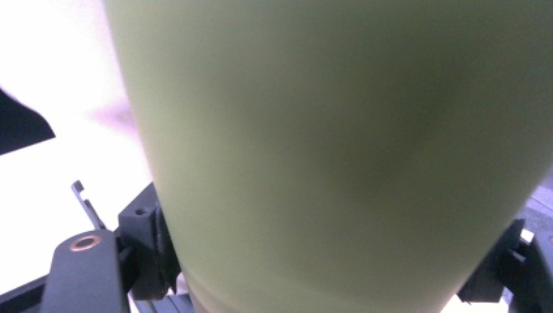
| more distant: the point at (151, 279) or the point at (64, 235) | The point at (64, 235) |
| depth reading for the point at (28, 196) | 31.8cm |
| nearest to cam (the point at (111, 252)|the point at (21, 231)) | The point at (111, 252) |
